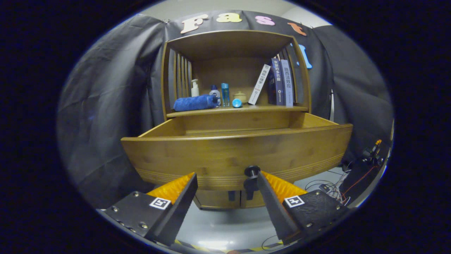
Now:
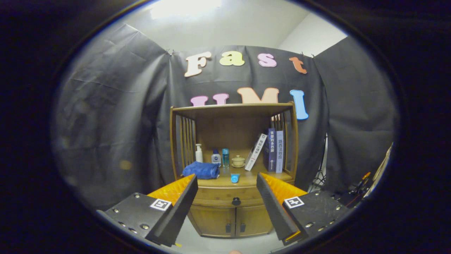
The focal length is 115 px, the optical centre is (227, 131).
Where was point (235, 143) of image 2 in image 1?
[236, 82]
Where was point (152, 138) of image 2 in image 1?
[145, 90]
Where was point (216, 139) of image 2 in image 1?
[215, 78]
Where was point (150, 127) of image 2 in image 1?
[144, 77]
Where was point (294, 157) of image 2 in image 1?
[306, 81]
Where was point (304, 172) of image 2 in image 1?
hidden
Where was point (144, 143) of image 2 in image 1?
[136, 94]
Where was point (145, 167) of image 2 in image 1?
[135, 120]
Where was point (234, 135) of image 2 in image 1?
[233, 74]
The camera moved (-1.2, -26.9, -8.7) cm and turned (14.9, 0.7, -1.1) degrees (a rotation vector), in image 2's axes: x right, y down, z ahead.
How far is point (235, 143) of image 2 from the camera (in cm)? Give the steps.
Same point in image 1: (236, 82)
Lens distortion: too large to triangulate
Depth by eye ~ 82.6 cm
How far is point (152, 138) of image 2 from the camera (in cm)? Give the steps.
Same point in image 1: (145, 90)
Lens distortion: too large to triangulate
Depth by eye ~ 83.8 cm
